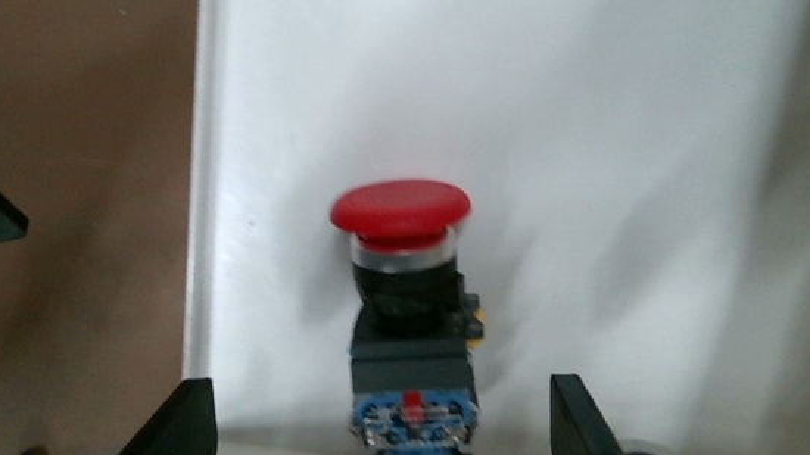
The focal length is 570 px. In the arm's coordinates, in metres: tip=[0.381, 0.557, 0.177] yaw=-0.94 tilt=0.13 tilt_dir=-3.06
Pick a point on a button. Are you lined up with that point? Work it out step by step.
Button: pixel (405, 295)
Spot straight below the gripper: (406, 273)
Offset right in the picture ~ 0.000 m
Offset up in the picture ~ -0.011 m
Picture right, in the arm's axes = (cos(yaw), sin(yaw)) = (cos(-0.94), sin(-0.94)) = (0.590, -0.808)
Picture up, in the arm's axes = (-sin(yaw), cos(yaw)) = (0.808, 0.590)
Move = offset right * picture right + offset up * picture up = 0.000 * (0.590, -0.808) + (-0.011) * (0.808, 0.590) = (-0.009, -0.006) m
Target = tip + move = (0.381, 0.557) + (-0.009, -0.006) = (0.372, 0.551) m
Length of the move = sqrt((-0.009)**2 + (-0.006)**2) = 0.011 m
Lined up (within 0.02 m)? 0.011 < 0.02, so yes
